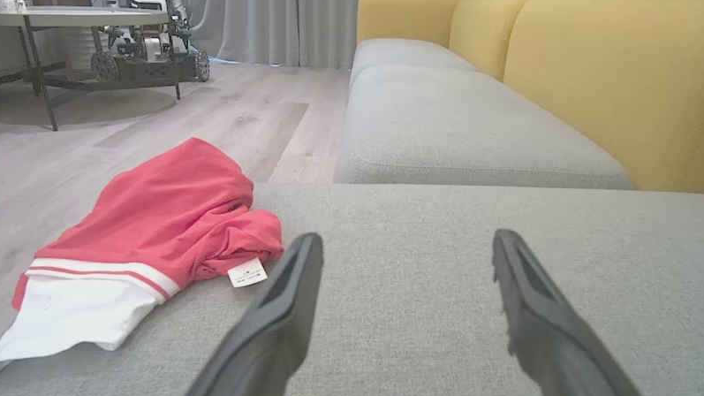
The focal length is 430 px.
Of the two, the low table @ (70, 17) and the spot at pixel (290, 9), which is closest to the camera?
the low table @ (70, 17)

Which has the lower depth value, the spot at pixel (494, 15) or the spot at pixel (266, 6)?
the spot at pixel (494, 15)

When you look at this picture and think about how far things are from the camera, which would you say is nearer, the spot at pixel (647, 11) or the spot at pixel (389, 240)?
the spot at pixel (389, 240)

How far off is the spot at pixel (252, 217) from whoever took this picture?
roughly 39 cm

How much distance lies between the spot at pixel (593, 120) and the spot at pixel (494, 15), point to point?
roughly 107 cm

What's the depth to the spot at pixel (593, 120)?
roughly 99 cm

